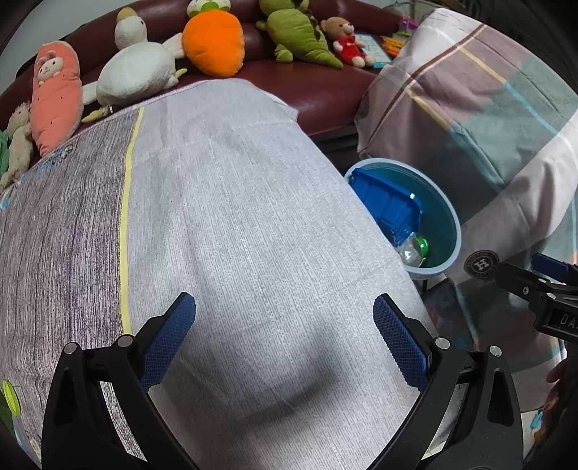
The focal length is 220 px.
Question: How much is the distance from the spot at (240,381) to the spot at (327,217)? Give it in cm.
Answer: 16.9 centimetres.

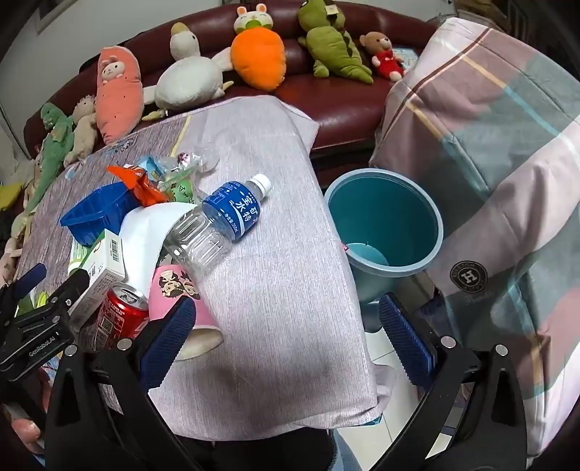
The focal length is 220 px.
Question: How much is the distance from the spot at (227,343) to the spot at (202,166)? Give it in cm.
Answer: 26.3 centimetres.

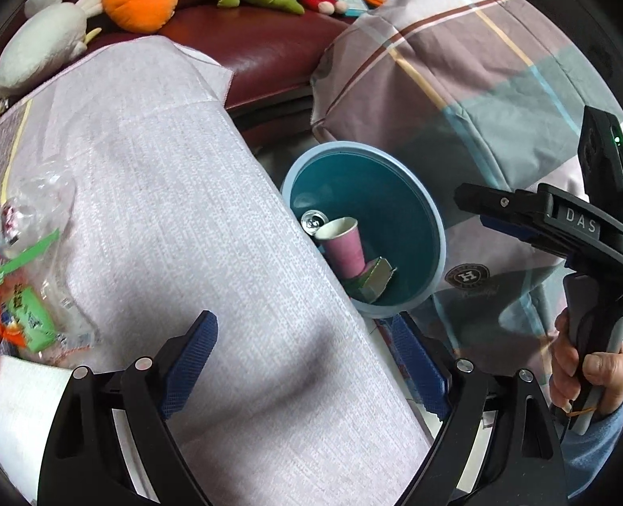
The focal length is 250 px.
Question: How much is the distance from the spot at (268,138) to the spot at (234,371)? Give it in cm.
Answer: 63.5 centimetres.

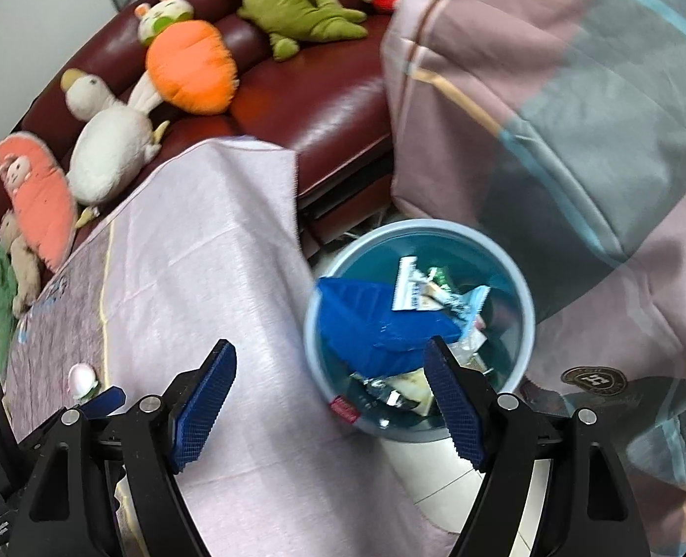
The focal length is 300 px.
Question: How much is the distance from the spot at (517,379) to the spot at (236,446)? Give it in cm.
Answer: 25.1 centimetres.

